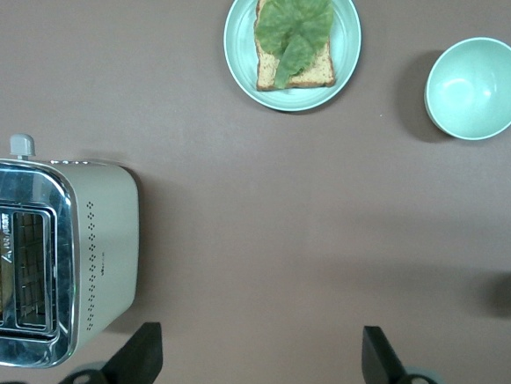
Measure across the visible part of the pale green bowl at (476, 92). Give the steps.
Physical size ≈ 13.4 cm
Opposite edges: (476, 38), (476, 139)
Size in the image = 139 - 38 = 101 px
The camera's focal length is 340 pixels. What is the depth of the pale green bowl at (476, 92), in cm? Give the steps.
Depth = focal length × physical size / size in the image = 340 × 13.4 / 101 = 45.1 cm
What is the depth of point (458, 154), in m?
0.526
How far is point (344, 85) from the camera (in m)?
0.519
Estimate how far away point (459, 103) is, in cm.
50.4
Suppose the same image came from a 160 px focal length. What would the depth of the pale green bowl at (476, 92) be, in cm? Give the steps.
Depth = focal length × physical size / size in the image = 160 × 13.4 / 101 = 21.2 cm
